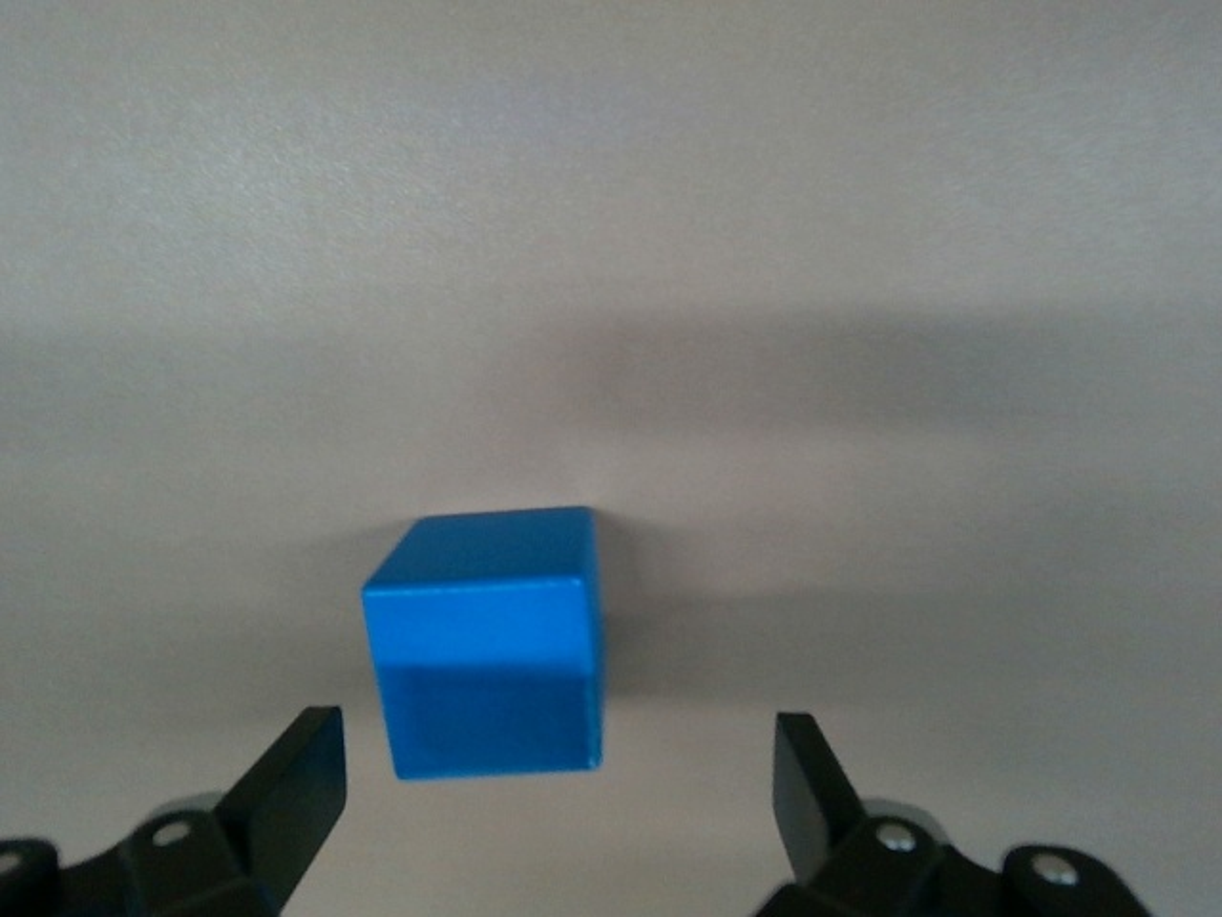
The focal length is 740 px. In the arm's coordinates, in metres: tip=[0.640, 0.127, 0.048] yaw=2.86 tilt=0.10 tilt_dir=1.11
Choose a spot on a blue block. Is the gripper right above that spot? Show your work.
Blue block: pixel (491, 640)
Where the gripper would land: (568, 722)
Error right in the picture ≈ -0.016 m
Error up in the picture ≈ 0.020 m
Picture right, in the arm's axes = (cos(yaw), sin(yaw)) = (cos(2.86), sin(2.86)) = (-0.961, 0.278)
Picture up, in the arm's axes = (-sin(yaw), cos(yaw)) = (-0.278, -0.961)
Move = error right · picture right + error up · picture up = -0.016 · (-0.961, 0.278) + 0.020 · (-0.278, -0.961) = (0.010, -0.024) m
New position = tip + move = (0.640, 0.127) + (0.010, -0.024) = (0.650, 0.103) m
Length of the move = √(0.010² + (-0.024)²) = 0.026 m
Lined up (within 0.02 m)? 0.026 ≥ 0.02, so no
